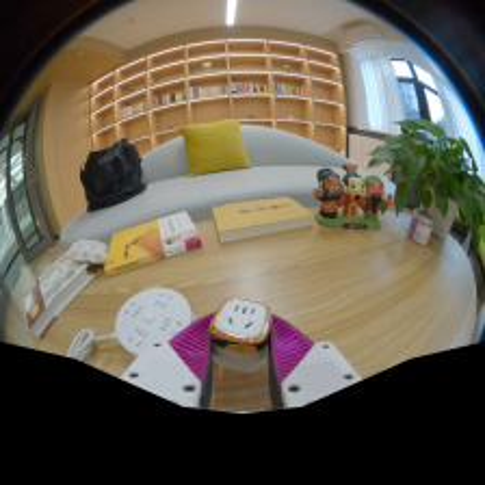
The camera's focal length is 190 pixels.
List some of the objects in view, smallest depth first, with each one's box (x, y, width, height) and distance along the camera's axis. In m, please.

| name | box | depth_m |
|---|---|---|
| round white power strip | [115, 288, 80, 67] | 0.185 |
| colorful cartoon figurine | [364, 175, 28, 48] | 0.338 |
| colorful cartoon figurine | [338, 165, 28, 54] | 0.347 |
| colorful cartoon figurine | [314, 169, 28, 50] | 0.350 |
| thick yellow book | [104, 212, 97, 63] | 0.359 |
| thick yellow book | [212, 197, 102, 46] | 0.378 |
| black backpack | [80, 139, 67, 73] | 0.722 |
| yellow pillow | [180, 119, 71, 56] | 1.063 |
| light gray sofa | [61, 126, 288, 121] | 1.233 |

